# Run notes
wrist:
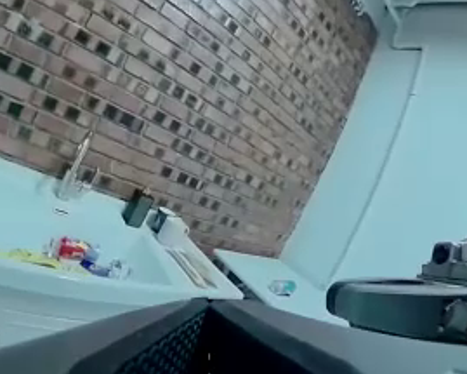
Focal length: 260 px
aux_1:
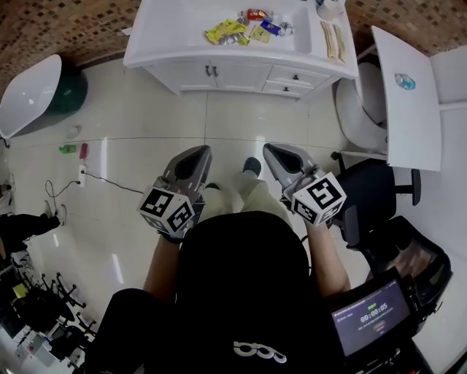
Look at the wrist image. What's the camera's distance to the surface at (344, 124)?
The distance from the camera to the surface at (344, 124) comes out to 1.705 meters.
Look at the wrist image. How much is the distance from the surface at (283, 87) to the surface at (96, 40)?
In the real scene, the surface at (283, 87) and the surface at (96, 40) are separated by 0.901 meters, point to point.
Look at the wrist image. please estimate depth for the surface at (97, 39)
The distance from the camera to the surface at (97, 39) is 0.730 meters.
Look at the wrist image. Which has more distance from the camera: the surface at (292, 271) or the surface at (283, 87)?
As for the surface at (283, 87) and the surface at (292, 271), the farther away is the surface at (292, 271).
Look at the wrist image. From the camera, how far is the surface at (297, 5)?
Looking through the camera, the surface at (297, 5) is about 1.162 meters away.
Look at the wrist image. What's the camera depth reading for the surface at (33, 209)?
The surface at (33, 209) sits 0.668 meters from the camera.
